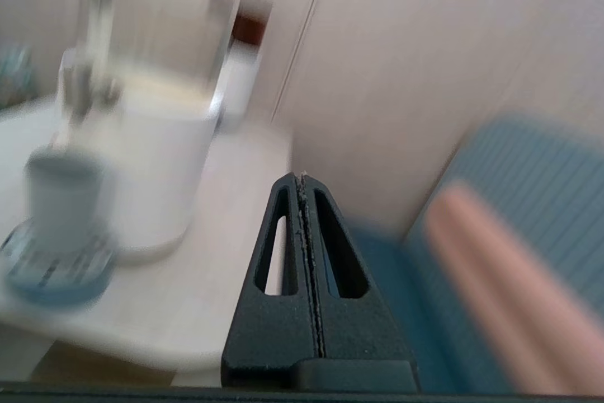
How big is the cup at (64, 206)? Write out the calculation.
Actual size: about 12.1 cm
Opposite edges: (64, 149), (64, 252)
Size in pixels = 252 - 149 = 103 px
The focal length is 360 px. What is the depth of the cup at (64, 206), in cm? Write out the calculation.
Depth = focal length * actual size / size in pixels = 360 * 12.1 / 103 = 42.3 cm
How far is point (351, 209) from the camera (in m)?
1.633
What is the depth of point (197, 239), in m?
0.597
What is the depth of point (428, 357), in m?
0.975
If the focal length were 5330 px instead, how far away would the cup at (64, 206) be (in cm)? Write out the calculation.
Depth = focal length * actual size / size in pixels = 5330 * 12.1 / 103 = 626.1 cm
